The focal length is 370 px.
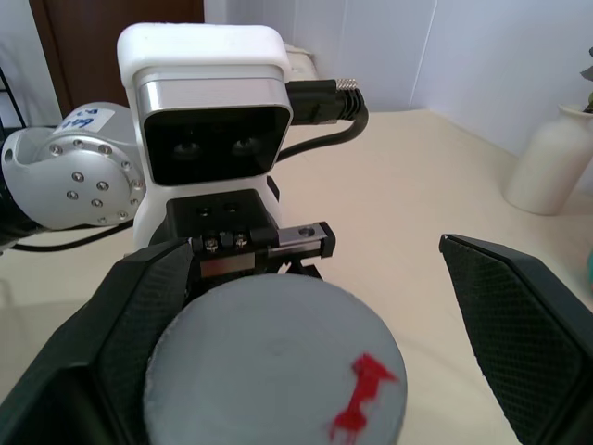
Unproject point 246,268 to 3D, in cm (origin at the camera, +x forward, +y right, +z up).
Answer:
(13.7, -1.6, -1.7)

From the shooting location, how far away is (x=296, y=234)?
0.524 ft

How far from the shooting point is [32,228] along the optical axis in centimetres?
21.7

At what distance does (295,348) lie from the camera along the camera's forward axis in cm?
7.3

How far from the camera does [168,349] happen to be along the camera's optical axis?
7.4cm

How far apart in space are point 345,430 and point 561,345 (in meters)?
0.04

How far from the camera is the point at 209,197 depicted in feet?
0.46

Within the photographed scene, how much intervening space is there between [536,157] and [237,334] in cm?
53.9

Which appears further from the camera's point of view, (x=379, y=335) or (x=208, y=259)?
(x=208, y=259)

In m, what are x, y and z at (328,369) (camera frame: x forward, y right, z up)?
(0.070, 0.008, -0.028)

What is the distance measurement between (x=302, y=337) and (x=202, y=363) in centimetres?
2.0

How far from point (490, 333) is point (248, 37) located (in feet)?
0.33

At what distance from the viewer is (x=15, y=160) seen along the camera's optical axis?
0.19 m

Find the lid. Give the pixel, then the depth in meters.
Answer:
[273,366], 0.070 meters

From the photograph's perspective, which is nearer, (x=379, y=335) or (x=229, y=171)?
(x=379, y=335)

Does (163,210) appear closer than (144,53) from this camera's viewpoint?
No

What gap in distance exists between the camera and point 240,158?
13.3 centimetres

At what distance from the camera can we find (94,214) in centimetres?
21.1
